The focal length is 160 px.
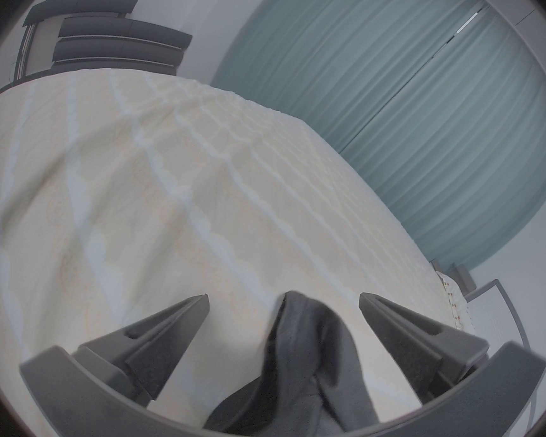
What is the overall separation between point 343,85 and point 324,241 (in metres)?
1.385

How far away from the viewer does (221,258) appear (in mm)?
118

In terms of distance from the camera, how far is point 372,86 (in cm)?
87.3

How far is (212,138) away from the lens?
0.208 meters

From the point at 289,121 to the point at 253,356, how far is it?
0.816 metres

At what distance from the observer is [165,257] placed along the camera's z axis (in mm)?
94

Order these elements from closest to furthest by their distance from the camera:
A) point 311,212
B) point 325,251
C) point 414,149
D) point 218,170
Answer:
1. point 218,170
2. point 325,251
3. point 311,212
4. point 414,149

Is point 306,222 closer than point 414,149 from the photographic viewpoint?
Yes

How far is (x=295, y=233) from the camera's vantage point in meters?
0.186

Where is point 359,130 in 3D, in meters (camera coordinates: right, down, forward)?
(0.658, -0.673, 1.061)

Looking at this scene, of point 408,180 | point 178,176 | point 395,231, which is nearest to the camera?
point 178,176

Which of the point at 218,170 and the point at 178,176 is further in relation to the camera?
the point at 218,170

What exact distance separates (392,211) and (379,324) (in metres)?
1.431

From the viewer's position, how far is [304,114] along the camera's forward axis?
121.8 cm

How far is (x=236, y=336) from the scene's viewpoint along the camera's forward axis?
89mm

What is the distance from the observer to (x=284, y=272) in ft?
0.469

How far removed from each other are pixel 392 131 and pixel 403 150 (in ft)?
0.531

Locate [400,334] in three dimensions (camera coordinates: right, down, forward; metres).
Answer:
(0.055, 0.052, 0.050)

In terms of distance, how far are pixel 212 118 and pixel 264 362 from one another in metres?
0.326

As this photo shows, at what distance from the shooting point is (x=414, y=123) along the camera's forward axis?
83.1 cm

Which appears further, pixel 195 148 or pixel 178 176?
pixel 195 148

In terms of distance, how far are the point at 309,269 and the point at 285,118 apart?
71.1cm

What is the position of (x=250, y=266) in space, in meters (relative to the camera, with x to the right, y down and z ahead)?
(-0.018, 0.038, 0.128)
